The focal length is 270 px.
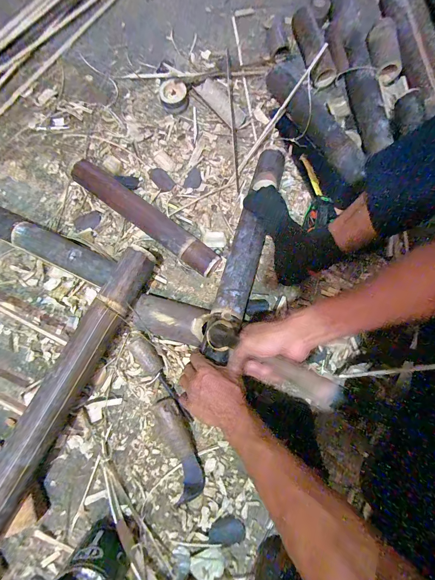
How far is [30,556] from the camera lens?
1.598 ft

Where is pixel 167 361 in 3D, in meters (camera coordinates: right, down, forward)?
(-0.106, 0.152, 0.565)

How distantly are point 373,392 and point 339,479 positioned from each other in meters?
0.116

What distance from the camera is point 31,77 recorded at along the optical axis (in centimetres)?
70.9

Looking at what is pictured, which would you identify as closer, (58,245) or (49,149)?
(58,245)

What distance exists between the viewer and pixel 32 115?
2.270 ft

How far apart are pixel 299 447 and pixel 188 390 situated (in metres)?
0.189

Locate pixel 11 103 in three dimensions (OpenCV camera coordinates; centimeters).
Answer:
(-54.1, -49.1, 70.1)

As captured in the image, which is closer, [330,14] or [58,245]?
[58,245]

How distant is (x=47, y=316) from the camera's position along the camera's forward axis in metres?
0.582

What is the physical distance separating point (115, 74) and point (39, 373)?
2.563ft

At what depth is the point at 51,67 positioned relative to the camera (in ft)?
2.353

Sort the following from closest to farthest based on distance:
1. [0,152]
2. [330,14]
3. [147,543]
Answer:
[147,543]
[0,152]
[330,14]

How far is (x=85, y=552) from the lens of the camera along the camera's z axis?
1.389 ft

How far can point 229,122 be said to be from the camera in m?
0.699

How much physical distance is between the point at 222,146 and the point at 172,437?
70.0 cm

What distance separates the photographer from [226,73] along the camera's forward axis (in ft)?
2.351

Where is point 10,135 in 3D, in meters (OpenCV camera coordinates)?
(-0.527, -0.393, 0.679)

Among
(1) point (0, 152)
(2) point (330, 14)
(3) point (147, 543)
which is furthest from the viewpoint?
(2) point (330, 14)

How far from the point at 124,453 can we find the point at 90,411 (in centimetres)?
10.9

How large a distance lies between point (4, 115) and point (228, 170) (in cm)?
60.0

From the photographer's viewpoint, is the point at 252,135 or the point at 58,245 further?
the point at 252,135

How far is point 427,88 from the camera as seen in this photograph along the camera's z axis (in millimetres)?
631
